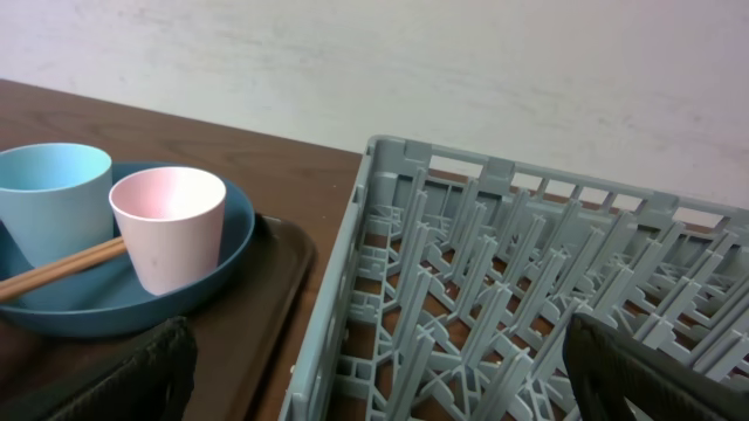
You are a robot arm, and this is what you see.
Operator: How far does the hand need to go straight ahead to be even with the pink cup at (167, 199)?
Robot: 208 mm along the approach axis.
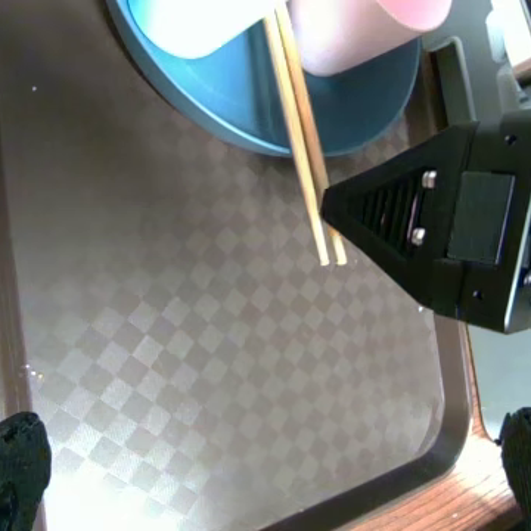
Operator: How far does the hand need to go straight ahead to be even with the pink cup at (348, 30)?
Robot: 216 mm along the approach axis.
